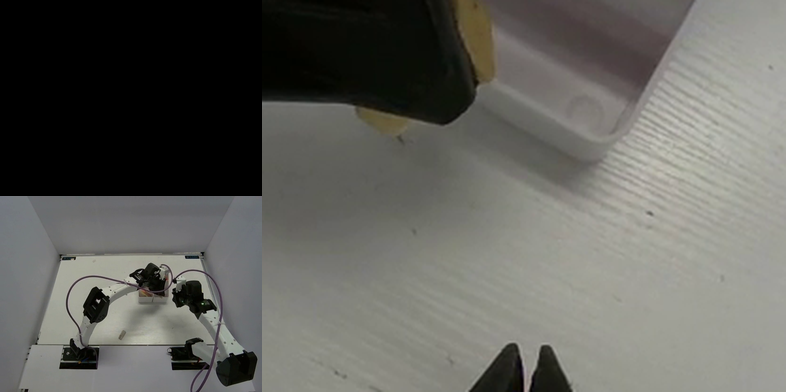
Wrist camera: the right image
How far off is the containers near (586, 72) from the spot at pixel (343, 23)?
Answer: 15.8 centimeters
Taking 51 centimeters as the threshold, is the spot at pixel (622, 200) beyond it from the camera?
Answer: No
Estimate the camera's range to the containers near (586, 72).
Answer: 28.7 centimeters
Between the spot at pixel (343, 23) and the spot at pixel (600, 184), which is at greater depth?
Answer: The spot at pixel (600, 184)
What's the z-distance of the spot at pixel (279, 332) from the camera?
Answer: 28.6 centimeters
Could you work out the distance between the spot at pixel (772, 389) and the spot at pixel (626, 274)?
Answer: 7.3 centimeters
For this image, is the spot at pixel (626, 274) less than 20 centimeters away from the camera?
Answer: No
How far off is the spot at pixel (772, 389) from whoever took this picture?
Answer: 27.9 centimeters
